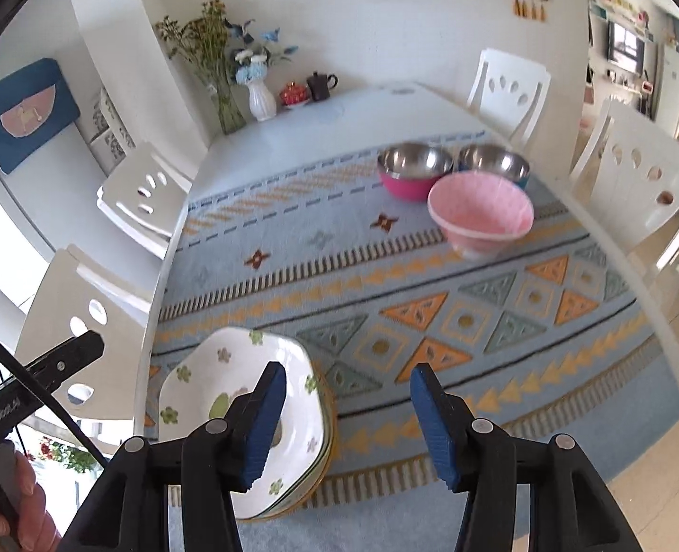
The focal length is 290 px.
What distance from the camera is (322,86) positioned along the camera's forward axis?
890 millimetres

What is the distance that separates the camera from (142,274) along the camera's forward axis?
1.07 m

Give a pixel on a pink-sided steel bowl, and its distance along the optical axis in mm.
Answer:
(414, 170), 445 mm

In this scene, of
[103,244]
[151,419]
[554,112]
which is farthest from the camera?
[103,244]

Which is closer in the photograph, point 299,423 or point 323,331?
point 299,423

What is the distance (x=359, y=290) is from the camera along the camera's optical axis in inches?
14.09

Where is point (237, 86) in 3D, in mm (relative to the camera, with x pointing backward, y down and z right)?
(-832, -676, -361)

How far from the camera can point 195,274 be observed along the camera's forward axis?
17.71 inches

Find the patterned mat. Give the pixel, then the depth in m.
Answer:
(389, 291), 0.347 m

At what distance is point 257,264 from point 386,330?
0.732 feet

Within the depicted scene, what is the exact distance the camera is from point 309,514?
204 millimetres

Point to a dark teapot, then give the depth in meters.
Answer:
(321, 85), 0.886 meters

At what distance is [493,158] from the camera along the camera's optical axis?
408 mm

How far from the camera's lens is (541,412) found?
0.701 ft

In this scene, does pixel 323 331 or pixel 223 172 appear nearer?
pixel 323 331

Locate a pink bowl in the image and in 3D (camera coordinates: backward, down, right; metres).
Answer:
(482, 212), at (-0.378, -0.094, 0.204)

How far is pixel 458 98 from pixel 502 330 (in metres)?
1.16

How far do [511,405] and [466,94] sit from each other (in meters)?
1.26

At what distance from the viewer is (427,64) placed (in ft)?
2.97

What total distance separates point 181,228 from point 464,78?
120.0 centimetres

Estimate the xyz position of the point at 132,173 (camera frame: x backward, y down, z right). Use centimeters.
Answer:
(-63.5, -29.9, -58.1)

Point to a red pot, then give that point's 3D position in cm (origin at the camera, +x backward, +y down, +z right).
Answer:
[292, 94], at (-87.3, -63.9, -16.7)
